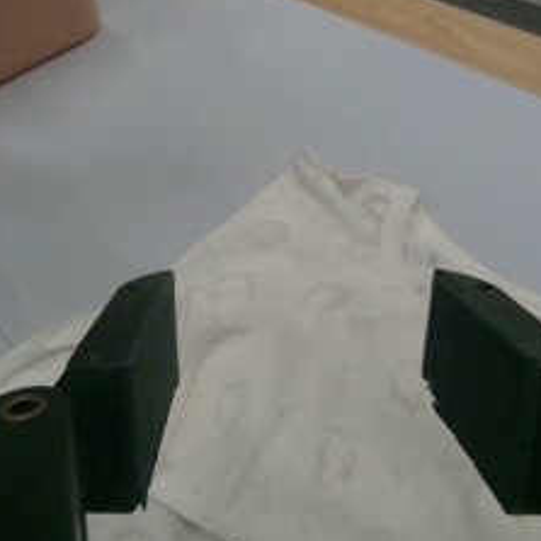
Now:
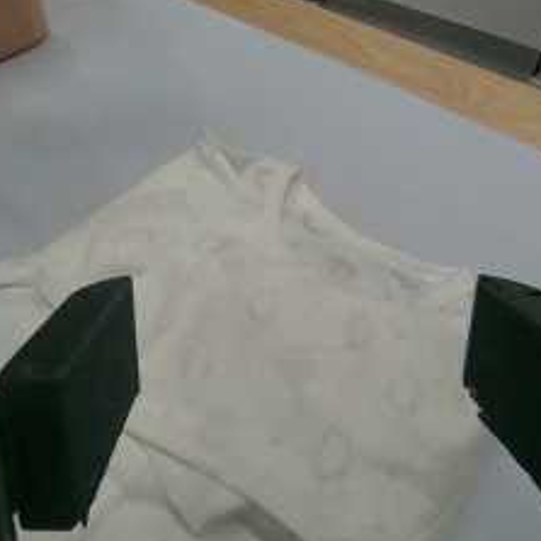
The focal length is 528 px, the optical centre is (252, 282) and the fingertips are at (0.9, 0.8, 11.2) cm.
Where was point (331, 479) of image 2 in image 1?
out of view
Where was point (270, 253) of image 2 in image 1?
[400, 306]
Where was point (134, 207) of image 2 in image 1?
[230, 246]
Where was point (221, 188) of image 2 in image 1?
[330, 219]
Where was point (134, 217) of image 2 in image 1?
[231, 258]
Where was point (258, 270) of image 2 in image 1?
[391, 331]
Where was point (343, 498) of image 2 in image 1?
out of view
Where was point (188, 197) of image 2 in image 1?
[291, 232]
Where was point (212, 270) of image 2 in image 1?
[335, 331]
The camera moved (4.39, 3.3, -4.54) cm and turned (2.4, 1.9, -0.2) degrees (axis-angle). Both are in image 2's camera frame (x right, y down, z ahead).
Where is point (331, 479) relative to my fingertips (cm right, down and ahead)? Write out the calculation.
In image 1: out of view, so can't triangulate
Estimated depth: about 18.9 cm
Right of the camera = (x - centre x) * depth / focal length = (331 - 252) * 18.9 / 528 = 2.8 cm
Down from the camera = (y - centre y) * depth / focal length = (479 - 282) * 18.9 / 528 = 7.1 cm
From the fingertips = (right, down, depth) - fingertips = (2.8, 7.1, 18.9) - (0.9, 0.8, 11.2) = (1.9, 6.3, 7.7) cm
Between the fingers? no
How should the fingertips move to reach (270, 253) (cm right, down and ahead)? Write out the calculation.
In image 1: (400, 306)
Lens distortion: small
Without the rotation = (400, 306) rotated by (-2.4, -1.9, 0.2) degrees = (382, 328)
Shift in x = 382 - 270 = 112 px
Pixels from centre = 382 - 252 = 130 px
Depth = (focal length * move right - pixels from centre * move ahead) / shift = (528 * 4.39 - 130 * (-4.54)) / 112 = (2317.92 - (-590.2)) / 112 = 2908.12 / 112 = 26.0 cm
Right of the camera = (x - centre x) * depth / focal length = (270 - 252) * 26.0 / 528 = 0.9 cm
Down from the camera = (y - centre y) * depth / focal length = (253 - 282) * 26.0 / 528 = -1.4 cm
From the fingertips = (right, down, depth) - fingertips = (0.9, -1.4, 26.0) - (0.9, 0.8, 11.2) = (0.0, -2.2, 14.8) cm
Between the fingers? no
